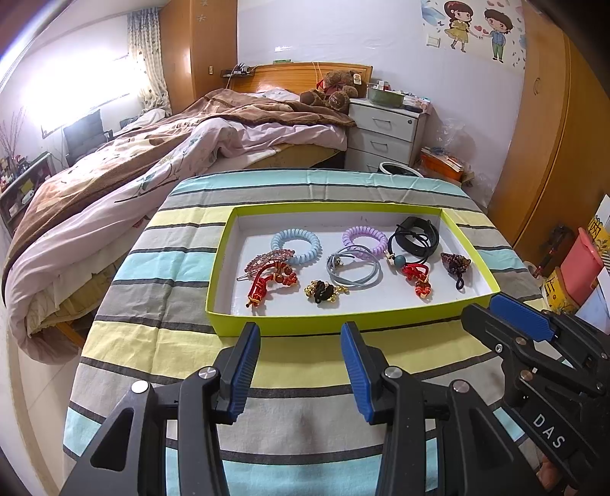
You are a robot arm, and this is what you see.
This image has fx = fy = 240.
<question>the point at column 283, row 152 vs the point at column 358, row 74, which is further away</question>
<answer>the point at column 358, row 74</answer>
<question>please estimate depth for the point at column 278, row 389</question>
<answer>15.5 cm</answer>
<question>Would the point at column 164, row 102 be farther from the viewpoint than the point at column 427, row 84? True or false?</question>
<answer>true</answer>
